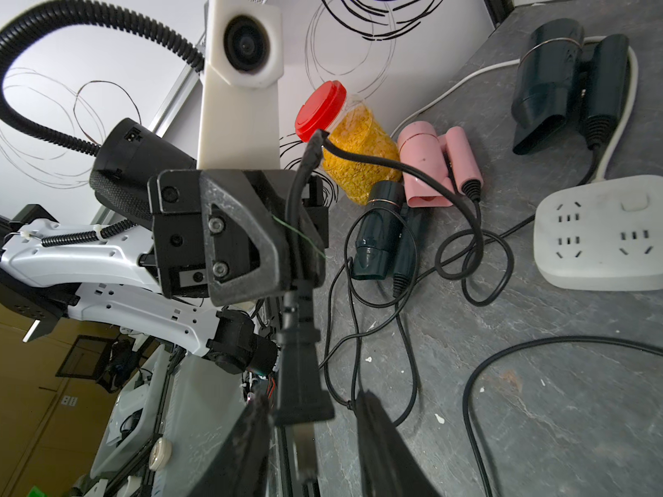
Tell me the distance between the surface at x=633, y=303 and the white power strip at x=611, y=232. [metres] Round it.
0.06 m
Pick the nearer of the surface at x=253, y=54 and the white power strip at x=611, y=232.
the surface at x=253, y=54
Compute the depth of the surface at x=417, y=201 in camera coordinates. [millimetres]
434 mm
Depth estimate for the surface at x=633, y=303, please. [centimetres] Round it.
26 cm
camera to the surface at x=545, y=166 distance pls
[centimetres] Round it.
37 cm
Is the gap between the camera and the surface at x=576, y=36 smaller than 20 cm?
no
